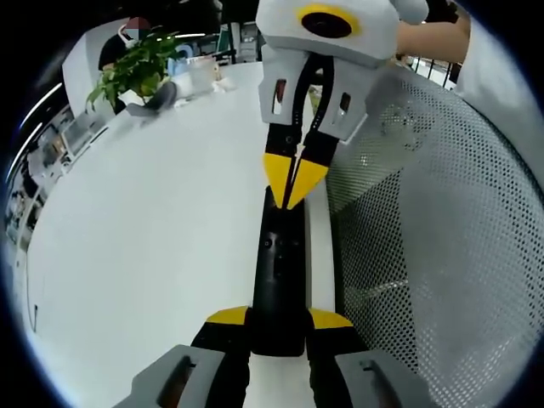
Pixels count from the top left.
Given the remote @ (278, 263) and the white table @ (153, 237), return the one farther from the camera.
The white table.

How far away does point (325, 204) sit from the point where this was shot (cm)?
18.1 cm.

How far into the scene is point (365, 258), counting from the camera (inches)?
6.4 in.

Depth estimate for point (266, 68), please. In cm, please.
9.6 cm.

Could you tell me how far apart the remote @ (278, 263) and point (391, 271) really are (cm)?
10.5 cm.

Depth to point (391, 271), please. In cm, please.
13.9 cm.

